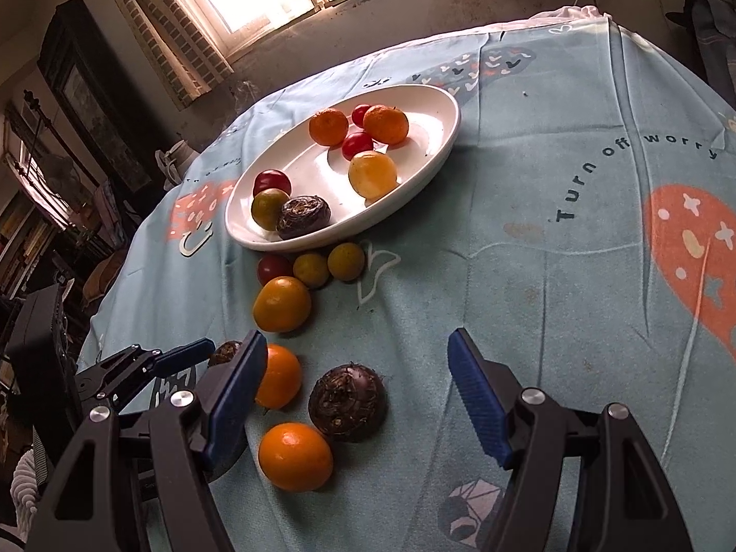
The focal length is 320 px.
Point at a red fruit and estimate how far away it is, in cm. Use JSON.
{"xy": [357, 143], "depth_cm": 29.1}
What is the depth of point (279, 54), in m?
1.03
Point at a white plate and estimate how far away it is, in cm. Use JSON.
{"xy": [317, 171], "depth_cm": 33.7}
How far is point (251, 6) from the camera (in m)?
0.93
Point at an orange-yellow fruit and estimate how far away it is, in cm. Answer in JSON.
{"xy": [293, 454], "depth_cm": 12.5}
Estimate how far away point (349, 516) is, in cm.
11.6
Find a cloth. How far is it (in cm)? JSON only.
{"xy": [594, 227], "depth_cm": 14.7}
